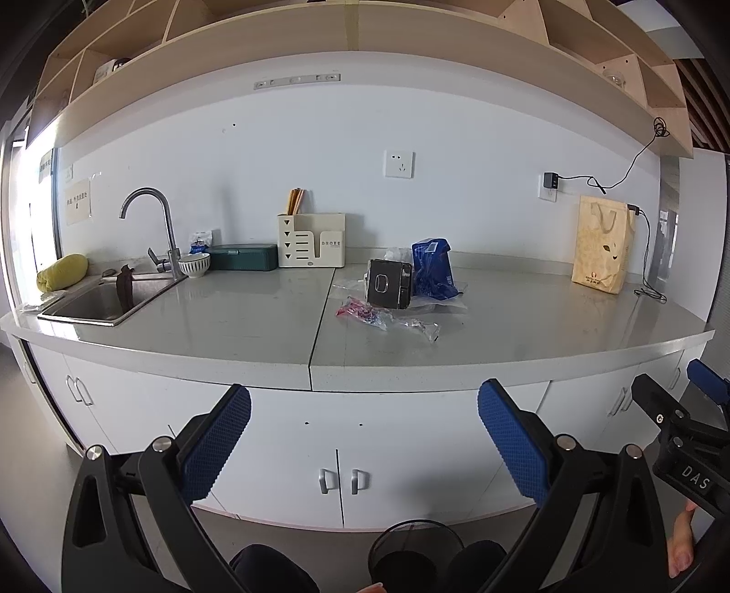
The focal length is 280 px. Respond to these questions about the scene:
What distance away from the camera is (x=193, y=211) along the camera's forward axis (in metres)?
0.854

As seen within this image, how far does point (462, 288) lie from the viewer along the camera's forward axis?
2.375 feet

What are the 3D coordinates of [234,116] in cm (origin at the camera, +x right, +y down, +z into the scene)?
(-44.9, -64.5, 73.2)

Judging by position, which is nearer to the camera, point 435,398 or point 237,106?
point 435,398

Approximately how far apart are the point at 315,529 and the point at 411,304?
81.4 cm

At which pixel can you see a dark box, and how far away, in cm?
[389, 290], 48.5 cm

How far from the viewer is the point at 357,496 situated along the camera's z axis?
0.588 m

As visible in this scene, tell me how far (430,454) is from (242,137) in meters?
1.064

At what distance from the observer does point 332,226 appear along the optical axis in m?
0.853

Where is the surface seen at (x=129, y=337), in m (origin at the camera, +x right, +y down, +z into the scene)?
(-0.480, 0.067, 0.424)

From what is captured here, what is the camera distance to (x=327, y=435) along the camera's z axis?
18.50 inches

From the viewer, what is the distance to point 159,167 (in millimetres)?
772

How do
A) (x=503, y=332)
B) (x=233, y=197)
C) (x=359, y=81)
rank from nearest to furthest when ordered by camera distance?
1. (x=503, y=332)
2. (x=359, y=81)
3. (x=233, y=197)

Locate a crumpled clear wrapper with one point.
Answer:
(388,318)

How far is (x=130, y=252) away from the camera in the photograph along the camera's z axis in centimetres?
89.0

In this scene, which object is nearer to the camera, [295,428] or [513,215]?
[295,428]

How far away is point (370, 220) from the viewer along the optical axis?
899mm

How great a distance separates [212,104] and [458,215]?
0.969 meters

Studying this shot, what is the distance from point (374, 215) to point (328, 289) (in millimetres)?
348
